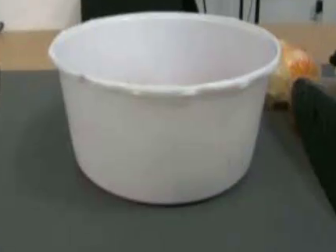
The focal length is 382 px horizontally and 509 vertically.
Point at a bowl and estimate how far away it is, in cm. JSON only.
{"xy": [166, 105], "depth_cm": 28.9}
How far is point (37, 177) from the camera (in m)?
0.385
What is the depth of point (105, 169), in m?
0.337
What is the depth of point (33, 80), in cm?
60.3
